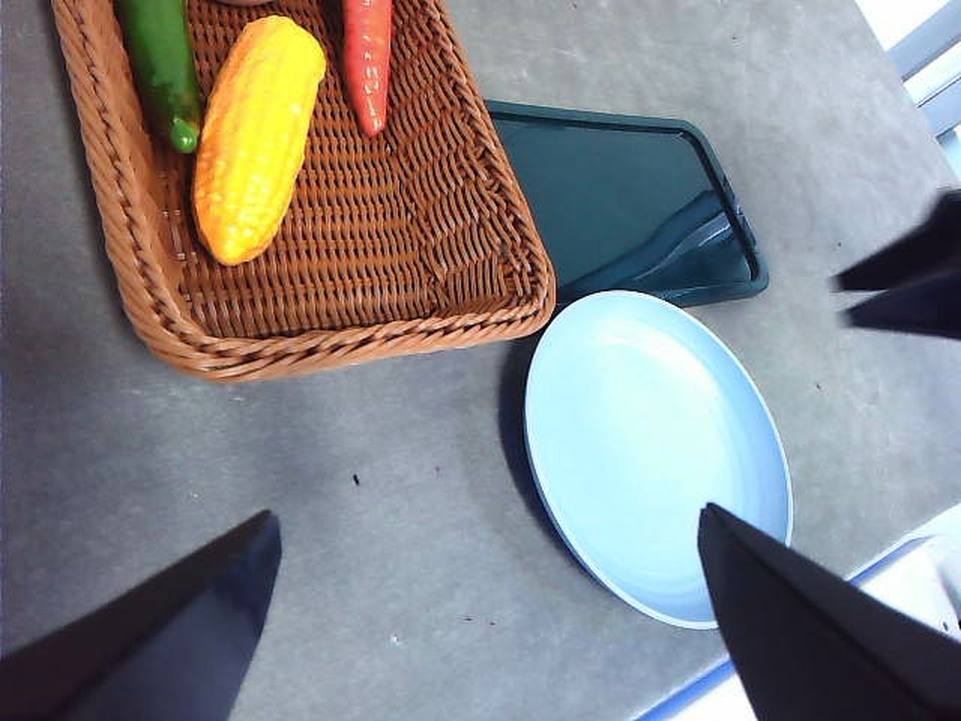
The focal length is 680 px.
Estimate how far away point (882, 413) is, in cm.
58.1
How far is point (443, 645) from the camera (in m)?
0.32
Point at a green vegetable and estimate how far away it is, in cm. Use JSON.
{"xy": [162, 68], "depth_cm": 31.8}
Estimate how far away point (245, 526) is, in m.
0.11
